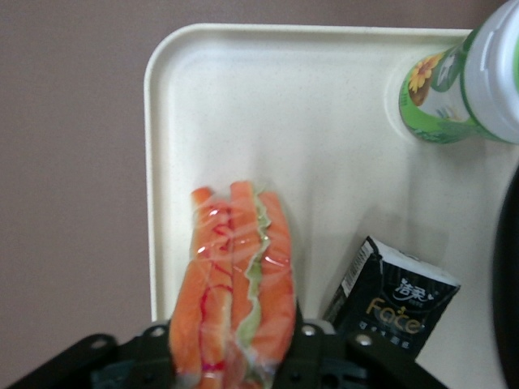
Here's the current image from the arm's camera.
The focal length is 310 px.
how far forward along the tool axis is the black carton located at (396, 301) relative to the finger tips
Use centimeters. 1.2 cm
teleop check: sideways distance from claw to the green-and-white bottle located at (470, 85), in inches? right 3.4 in
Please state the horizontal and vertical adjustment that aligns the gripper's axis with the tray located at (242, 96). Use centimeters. left 0.2 cm, up 10.6 cm
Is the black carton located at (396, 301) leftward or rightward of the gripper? right
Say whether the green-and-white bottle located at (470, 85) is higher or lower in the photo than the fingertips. higher
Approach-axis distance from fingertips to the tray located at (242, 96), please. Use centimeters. 4.1 cm
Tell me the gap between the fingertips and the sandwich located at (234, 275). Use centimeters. 3.3 cm
